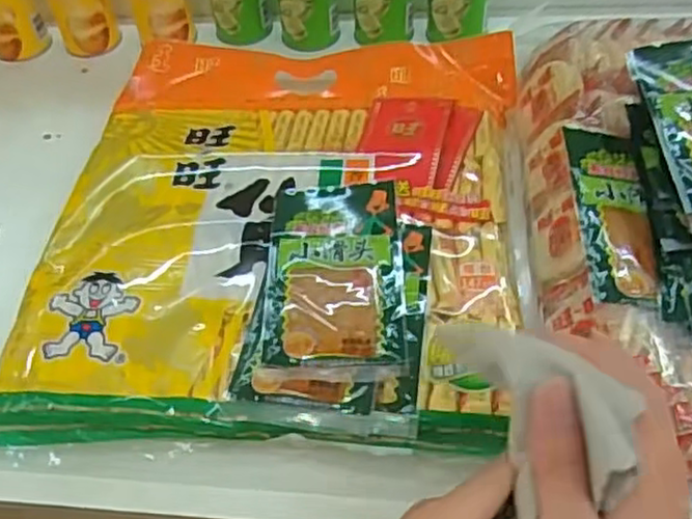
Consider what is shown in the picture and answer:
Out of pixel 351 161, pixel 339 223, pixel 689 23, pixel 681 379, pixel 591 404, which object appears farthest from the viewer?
pixel 689 23

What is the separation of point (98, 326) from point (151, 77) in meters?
0.309

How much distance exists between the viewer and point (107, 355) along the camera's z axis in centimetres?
50.6

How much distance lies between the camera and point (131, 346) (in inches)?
20.02

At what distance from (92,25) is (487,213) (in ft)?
1.685

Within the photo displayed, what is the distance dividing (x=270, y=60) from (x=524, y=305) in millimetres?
371

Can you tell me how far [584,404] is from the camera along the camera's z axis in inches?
12.04

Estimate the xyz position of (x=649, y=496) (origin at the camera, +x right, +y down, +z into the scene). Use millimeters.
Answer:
(128, 100, 314)

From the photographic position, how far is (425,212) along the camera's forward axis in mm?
580

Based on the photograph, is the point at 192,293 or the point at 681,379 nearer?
the point at 681,379

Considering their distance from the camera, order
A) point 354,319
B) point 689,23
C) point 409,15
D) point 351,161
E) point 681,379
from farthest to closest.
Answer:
1. point 409,15
2. point 689,23
3. point 351,161
4. point 354,319
5. point 681,379

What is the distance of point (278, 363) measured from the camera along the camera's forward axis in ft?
1.582

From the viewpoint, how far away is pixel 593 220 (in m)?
0.505

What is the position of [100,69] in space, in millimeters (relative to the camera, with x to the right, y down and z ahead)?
(-283, -219, 821)

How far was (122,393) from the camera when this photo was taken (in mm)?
490

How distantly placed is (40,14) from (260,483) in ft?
2.098

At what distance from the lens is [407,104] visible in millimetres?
673

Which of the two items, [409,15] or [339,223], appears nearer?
[339,223]

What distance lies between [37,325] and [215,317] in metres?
0.134

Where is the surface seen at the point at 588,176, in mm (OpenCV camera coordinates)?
(176, -60, 538)

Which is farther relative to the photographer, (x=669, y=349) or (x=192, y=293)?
(x=192, y=293)

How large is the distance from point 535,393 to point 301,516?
0.755 feet

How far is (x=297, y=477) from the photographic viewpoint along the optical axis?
0.483 m
